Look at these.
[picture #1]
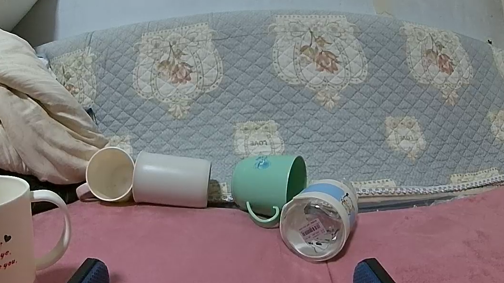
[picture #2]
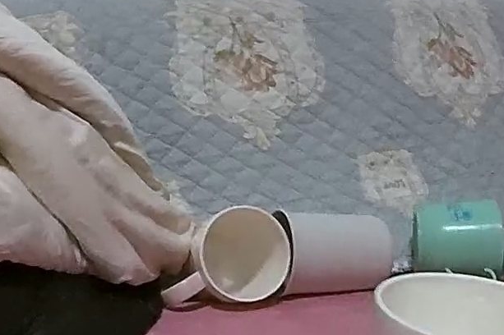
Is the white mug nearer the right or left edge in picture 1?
Left
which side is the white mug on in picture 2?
Right
